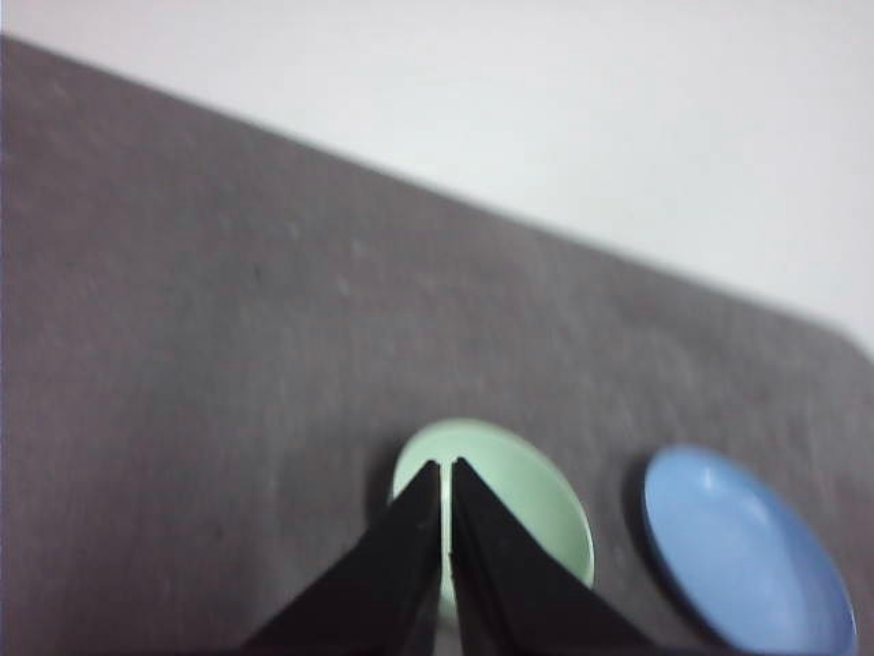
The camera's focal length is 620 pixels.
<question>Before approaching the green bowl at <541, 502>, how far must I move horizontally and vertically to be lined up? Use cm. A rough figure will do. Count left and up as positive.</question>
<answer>[-6, -19]</answer>
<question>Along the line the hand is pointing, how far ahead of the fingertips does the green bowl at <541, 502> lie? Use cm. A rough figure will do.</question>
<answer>25</answer>
